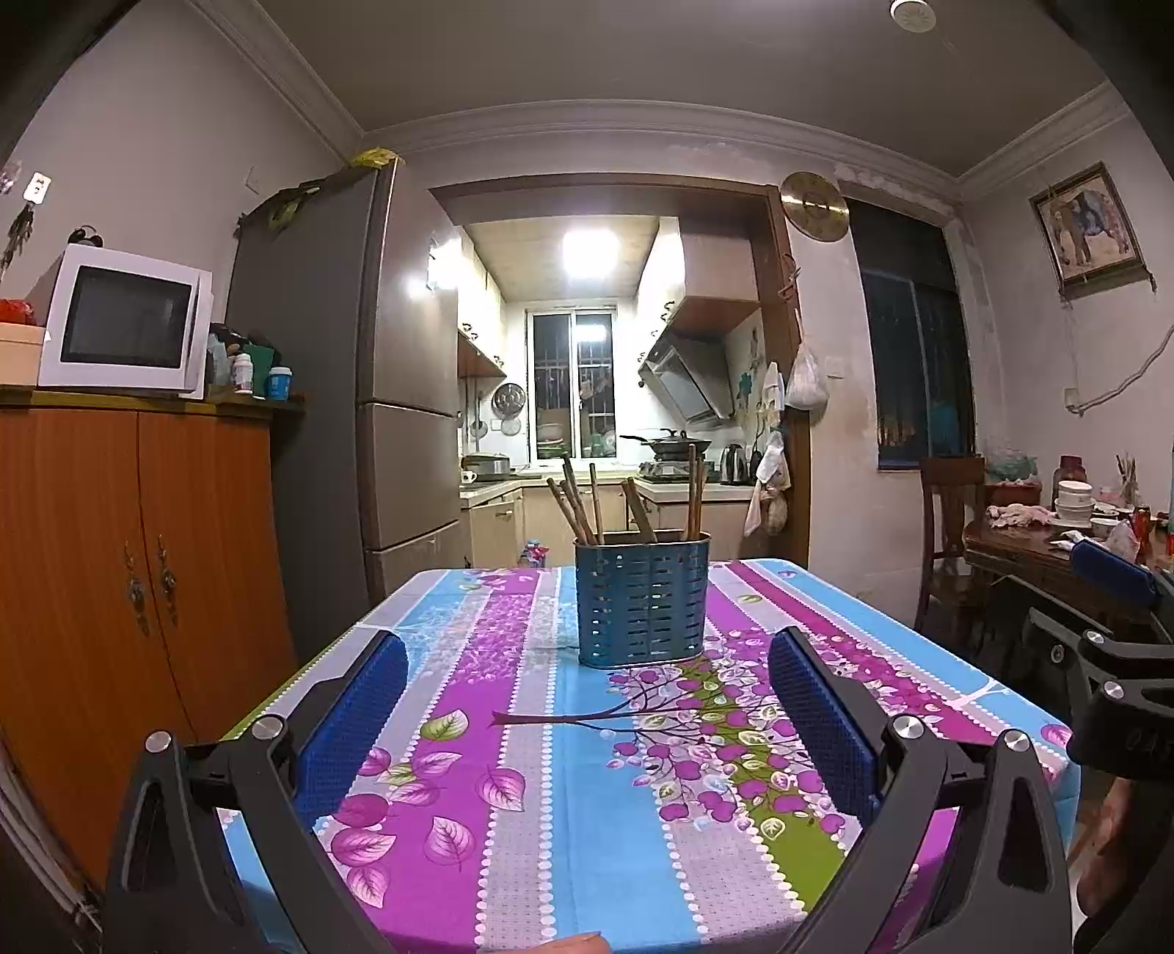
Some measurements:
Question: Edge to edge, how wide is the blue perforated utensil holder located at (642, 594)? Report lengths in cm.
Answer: 14.0 cm

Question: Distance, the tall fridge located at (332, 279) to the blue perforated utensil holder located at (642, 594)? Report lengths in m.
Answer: 1.075 m

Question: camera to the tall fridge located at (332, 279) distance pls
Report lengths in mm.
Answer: 928 mm

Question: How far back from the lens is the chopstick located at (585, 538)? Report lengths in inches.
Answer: 18.6 in

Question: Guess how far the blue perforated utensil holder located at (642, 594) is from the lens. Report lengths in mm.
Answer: 469 mm

